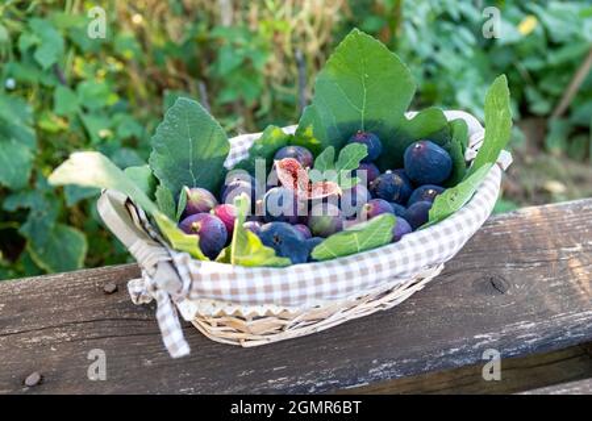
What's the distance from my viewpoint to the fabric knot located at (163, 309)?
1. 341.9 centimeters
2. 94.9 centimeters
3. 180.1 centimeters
2
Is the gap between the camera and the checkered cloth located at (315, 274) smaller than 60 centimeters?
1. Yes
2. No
2
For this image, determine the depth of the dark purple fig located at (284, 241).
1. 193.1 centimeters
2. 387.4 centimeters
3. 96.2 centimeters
3
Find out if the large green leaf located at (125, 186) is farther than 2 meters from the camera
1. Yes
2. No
2
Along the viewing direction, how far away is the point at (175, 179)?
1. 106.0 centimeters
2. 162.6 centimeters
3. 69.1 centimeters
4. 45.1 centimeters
1
